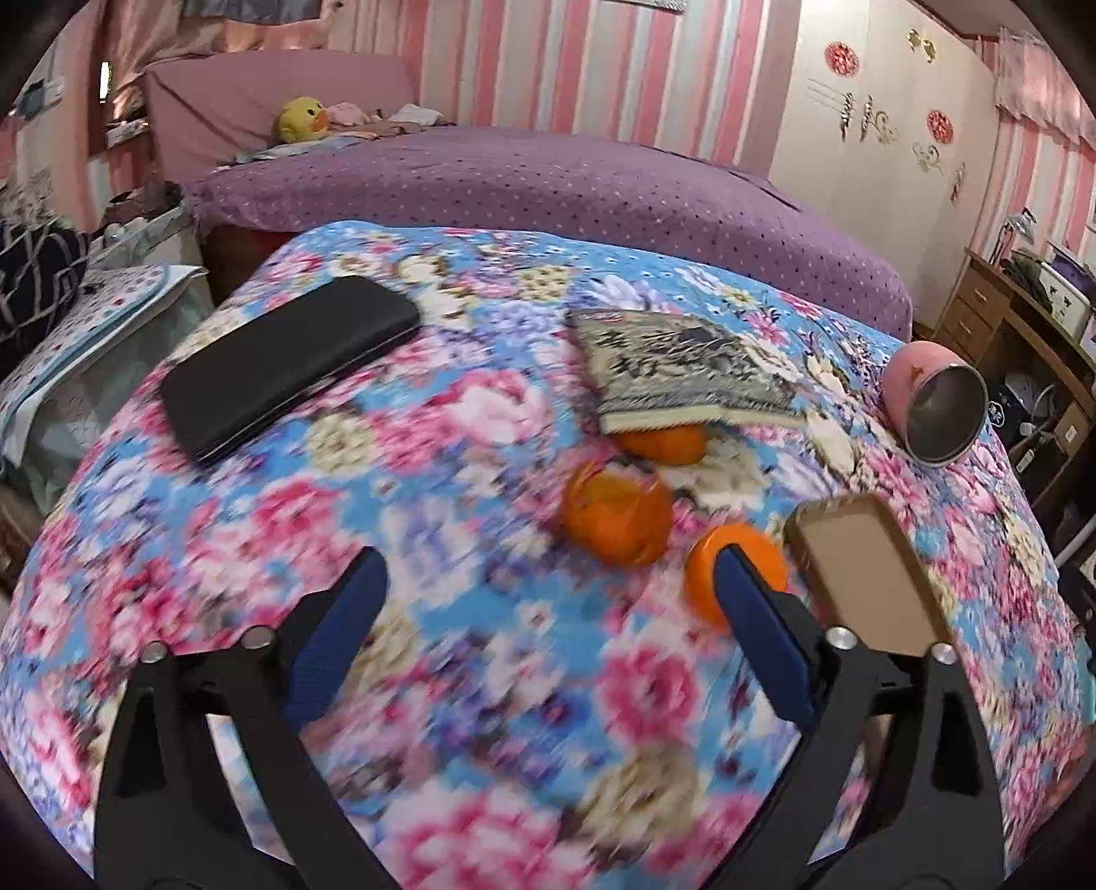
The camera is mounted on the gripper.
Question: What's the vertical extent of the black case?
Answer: 0.016 m.

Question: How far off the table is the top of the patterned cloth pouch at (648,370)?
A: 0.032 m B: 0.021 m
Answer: A

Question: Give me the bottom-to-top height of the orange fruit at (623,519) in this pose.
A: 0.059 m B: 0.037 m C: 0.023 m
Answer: C

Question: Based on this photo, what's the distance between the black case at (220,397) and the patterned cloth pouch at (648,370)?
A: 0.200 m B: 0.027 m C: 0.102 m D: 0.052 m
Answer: A

